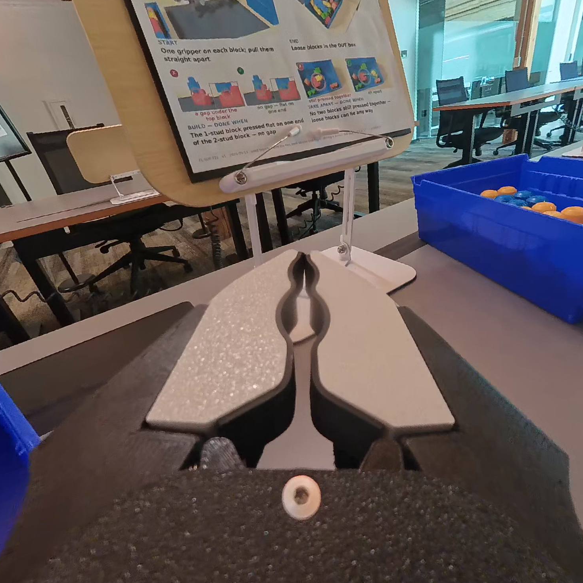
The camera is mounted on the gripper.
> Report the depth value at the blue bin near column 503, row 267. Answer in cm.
35 centimetres
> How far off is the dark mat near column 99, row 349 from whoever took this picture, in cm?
39 centimetres
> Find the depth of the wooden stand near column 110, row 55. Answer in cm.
26 centimetres
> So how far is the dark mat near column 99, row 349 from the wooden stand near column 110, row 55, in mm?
301 millimetres
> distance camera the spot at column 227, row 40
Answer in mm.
294 millimetres
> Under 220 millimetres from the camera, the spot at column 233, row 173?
no
